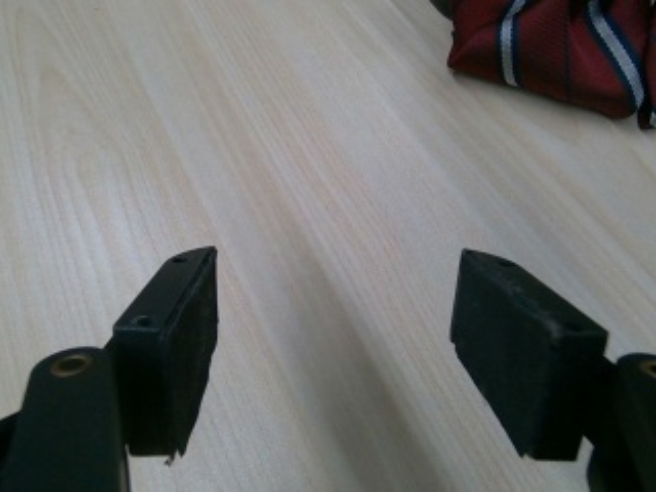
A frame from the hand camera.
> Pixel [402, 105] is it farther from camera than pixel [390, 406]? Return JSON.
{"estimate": true}
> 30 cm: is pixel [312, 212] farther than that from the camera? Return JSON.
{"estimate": false}
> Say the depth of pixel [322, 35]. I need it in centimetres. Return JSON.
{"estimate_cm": 18.7}
